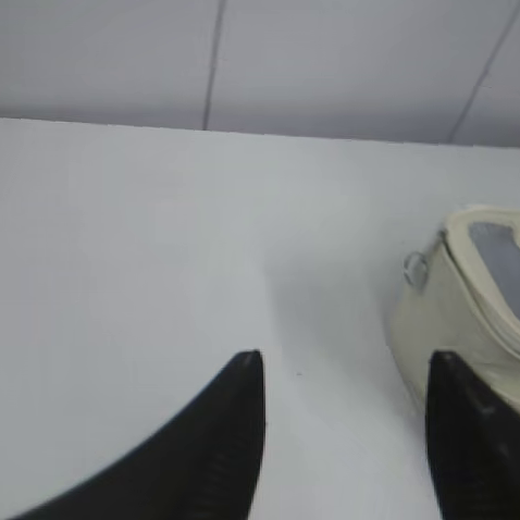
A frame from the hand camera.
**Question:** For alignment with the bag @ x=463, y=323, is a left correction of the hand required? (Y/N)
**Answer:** N

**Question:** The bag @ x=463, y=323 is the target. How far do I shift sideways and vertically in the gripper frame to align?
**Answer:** 8.7 cm to the right / 11.4 cm down

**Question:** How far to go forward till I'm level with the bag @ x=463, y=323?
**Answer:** 23.3 cm

